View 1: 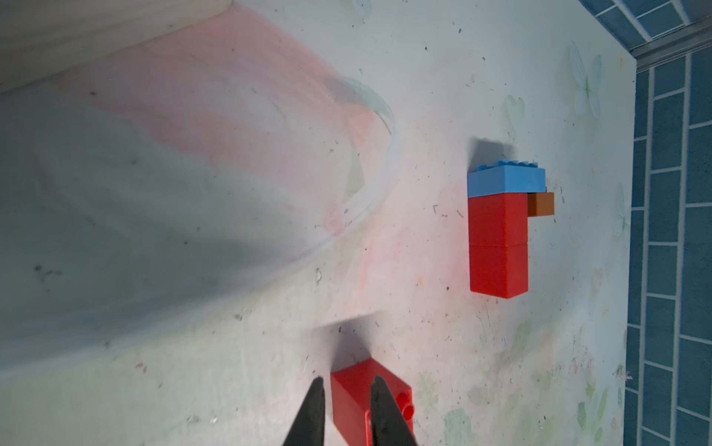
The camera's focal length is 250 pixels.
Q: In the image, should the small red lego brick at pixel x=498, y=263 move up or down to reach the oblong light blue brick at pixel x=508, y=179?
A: up
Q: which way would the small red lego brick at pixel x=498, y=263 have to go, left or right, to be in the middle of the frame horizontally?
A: left
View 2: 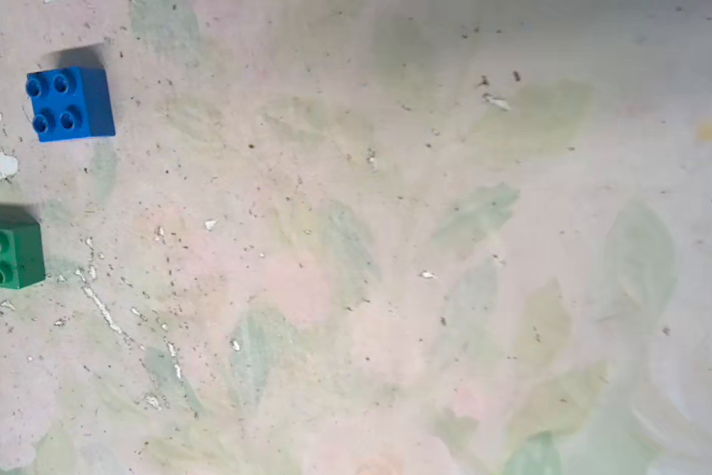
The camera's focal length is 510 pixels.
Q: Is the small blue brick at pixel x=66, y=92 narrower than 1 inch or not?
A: no
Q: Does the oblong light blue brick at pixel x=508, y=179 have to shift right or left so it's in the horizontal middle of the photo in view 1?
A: left
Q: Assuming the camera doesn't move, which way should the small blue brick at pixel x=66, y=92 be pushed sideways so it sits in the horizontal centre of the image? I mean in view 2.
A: right
